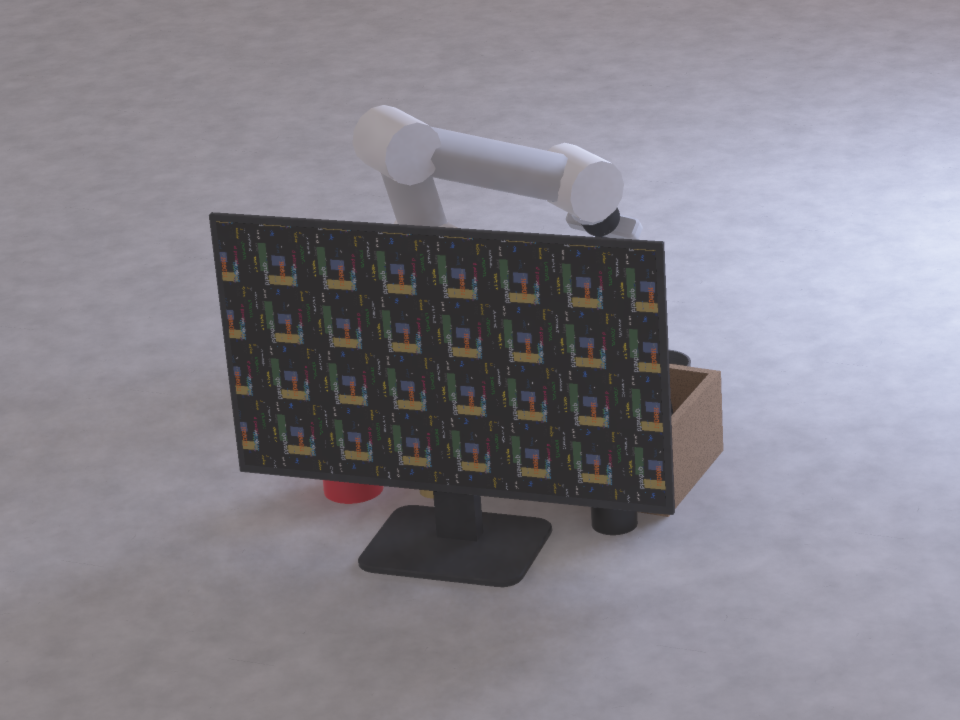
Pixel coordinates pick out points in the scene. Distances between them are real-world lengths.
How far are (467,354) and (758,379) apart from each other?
0.671 metres

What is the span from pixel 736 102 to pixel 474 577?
5.940 feet

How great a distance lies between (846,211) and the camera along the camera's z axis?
4.189 metres

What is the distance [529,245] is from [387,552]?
470mm

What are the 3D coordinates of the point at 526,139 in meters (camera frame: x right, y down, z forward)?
(0.085, -0.404, 4.613)

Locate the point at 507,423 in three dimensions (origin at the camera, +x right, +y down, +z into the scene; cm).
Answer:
(3.4, 7.9, 312.8)

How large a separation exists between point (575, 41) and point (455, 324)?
6.985 ft

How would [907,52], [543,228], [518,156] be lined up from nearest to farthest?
[518,156]
[543,228]
[907,52]

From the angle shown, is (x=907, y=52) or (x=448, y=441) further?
(x=907, y=52)

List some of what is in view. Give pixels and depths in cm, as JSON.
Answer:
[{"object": "monitor", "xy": [449, 376], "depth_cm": 312.6}]

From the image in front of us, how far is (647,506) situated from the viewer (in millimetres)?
3113

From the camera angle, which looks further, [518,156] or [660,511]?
[518,156]

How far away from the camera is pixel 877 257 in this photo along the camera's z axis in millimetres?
4004

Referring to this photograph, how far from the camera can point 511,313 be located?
10.038 ft

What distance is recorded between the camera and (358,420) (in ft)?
10.492

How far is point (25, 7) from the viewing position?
18.421 feet

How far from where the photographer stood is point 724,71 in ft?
16.030

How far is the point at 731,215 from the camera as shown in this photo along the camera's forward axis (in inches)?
165.67
